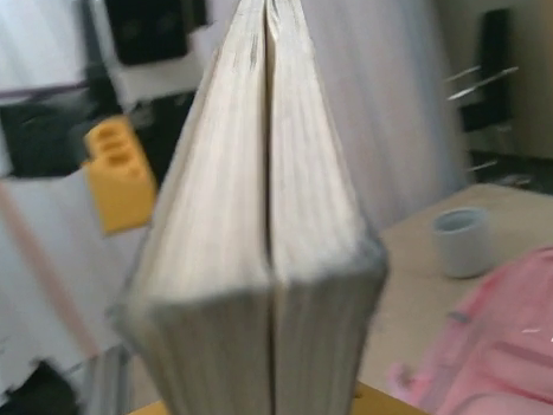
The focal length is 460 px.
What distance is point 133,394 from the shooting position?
25.51 inches

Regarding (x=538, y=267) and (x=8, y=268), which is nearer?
(x=538, y=267)

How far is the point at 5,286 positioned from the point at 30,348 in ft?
0.372

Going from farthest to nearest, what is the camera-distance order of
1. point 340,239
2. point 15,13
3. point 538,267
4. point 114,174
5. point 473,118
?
1. point 473,118
2. point 15,13
3. point 538,267
4. point 114,174
5. point 340,239

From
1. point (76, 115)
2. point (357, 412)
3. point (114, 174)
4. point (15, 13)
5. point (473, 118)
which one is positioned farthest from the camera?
point (473, 118)

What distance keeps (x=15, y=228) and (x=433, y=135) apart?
720 mm

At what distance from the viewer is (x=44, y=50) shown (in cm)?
69.5

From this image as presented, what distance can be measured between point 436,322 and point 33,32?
68.9cm

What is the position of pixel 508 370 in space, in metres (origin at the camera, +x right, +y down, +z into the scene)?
(0.188, 0.133, 0.366)

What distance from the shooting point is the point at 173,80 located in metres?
0.253

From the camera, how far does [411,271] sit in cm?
67.2

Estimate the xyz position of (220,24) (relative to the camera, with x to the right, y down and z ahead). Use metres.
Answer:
(-0.086, -0.282, 0.723)

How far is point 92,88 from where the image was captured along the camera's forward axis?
1.008 ft

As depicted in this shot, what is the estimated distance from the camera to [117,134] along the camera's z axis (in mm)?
243

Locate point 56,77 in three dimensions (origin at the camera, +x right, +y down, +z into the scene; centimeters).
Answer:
(-33.2, -19.6, 70.5)

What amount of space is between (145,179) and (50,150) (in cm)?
13.1

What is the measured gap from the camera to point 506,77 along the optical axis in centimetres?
256.4

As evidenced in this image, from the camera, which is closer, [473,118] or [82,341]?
[82,341]

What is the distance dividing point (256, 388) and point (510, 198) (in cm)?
80.5

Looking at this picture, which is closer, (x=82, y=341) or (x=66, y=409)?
(x=66, y=409)

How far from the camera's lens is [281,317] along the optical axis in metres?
0.046

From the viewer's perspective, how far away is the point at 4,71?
69.1 cm

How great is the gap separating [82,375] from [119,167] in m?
0.647
